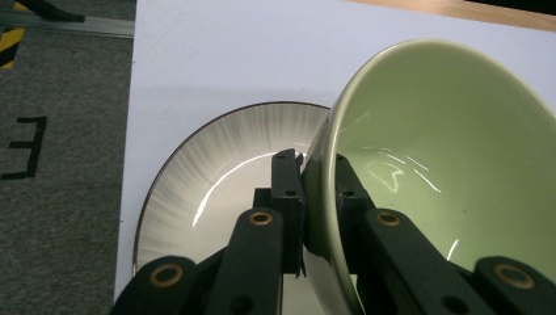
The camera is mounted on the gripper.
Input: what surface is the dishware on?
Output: A plain white tabletop or board
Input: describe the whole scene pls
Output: A black gripper is holding a light green bowl by its rim, tilted so the glossy inside is visible. Below it, a pale dish with a dark rim and grey streaks around its edge sits on a white surface. Grey carpet with black tape markings is visible on the left.
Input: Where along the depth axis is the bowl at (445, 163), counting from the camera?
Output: It's roughly 17.0 centimetres from the lens.
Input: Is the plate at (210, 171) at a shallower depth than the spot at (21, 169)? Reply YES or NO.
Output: YES
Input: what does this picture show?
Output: A gripper's black fingers pinching the rim of a green bowl over a white and grey plate.
